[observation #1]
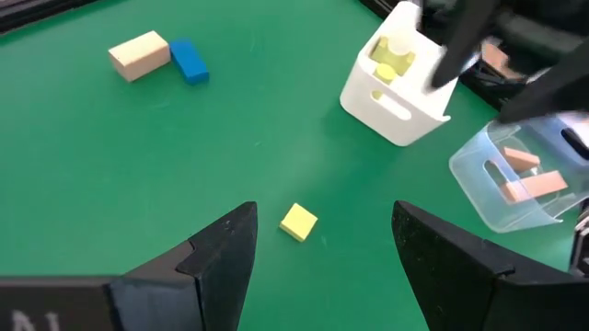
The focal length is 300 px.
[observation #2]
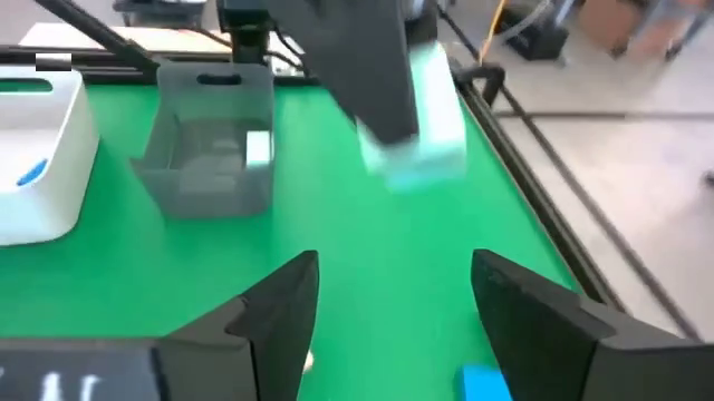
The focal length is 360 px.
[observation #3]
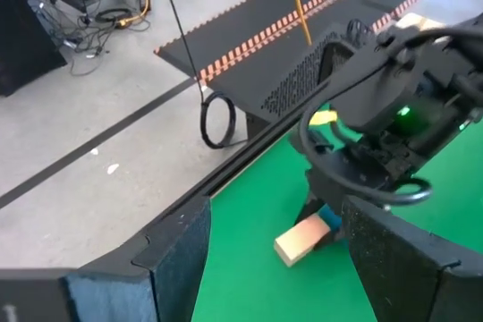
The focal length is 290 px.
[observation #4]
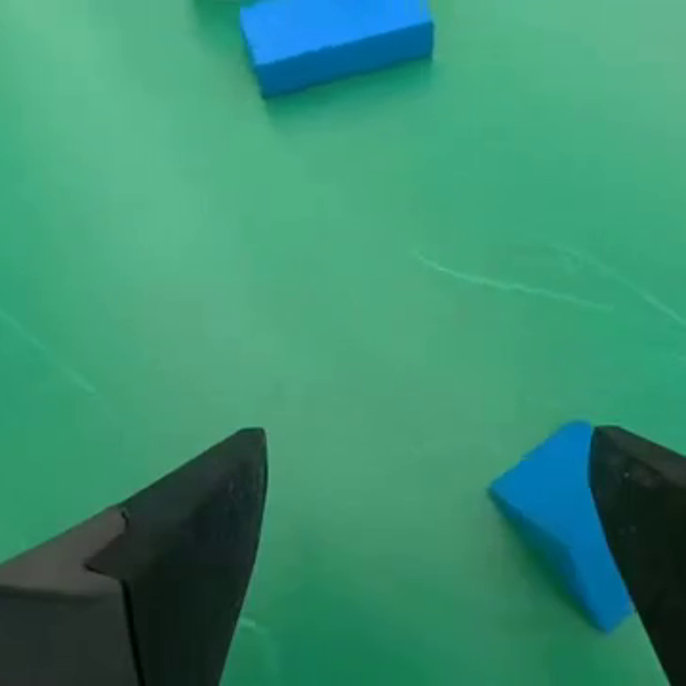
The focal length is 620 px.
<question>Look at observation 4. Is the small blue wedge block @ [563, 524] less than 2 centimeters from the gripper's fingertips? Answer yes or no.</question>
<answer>No.</answer>
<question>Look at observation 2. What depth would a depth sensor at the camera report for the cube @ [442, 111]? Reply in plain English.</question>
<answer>Depth: 10.0 centimeters.</answer>
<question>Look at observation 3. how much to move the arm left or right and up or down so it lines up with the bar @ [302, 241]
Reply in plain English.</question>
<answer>4.8 centimeters right and 13.9 centimeters down should do it.</answer>
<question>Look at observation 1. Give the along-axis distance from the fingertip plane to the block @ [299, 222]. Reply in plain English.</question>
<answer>18.9 centimeters ahead.</answer>
